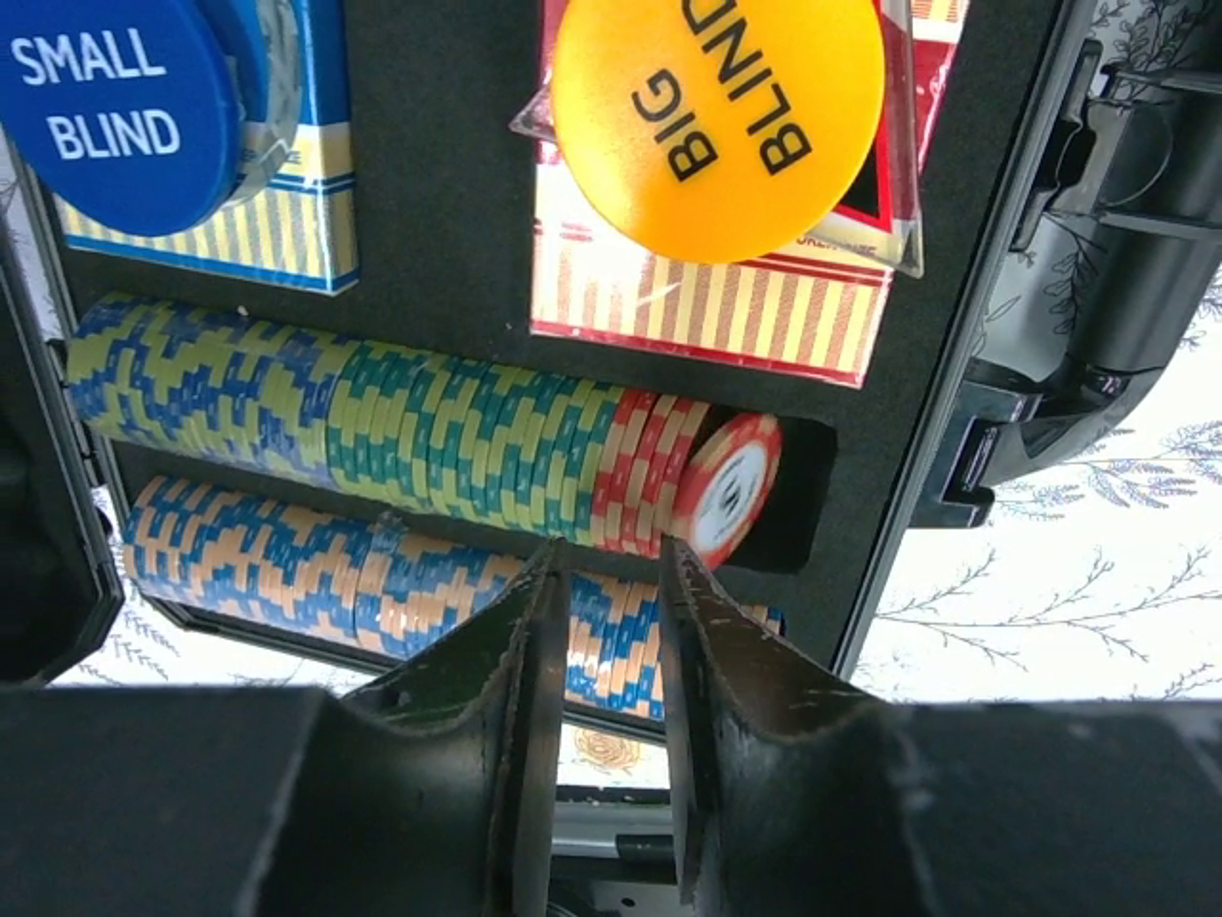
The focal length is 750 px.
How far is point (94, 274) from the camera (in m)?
0.174
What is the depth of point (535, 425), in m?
0.155
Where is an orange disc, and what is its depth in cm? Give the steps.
Pixel: (718, 119)
Endpoints: (556, 131), (875, 131)
Apparent span = 875 - 556 = 319 px
Physical span: about 4.7 cm
Distance from the camera = focal length * physical span / apparent span = 750 * 4.7 / 319 = 11.1 cm
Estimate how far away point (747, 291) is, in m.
0.135
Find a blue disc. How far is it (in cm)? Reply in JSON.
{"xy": [121, 109], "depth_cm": 12.9}
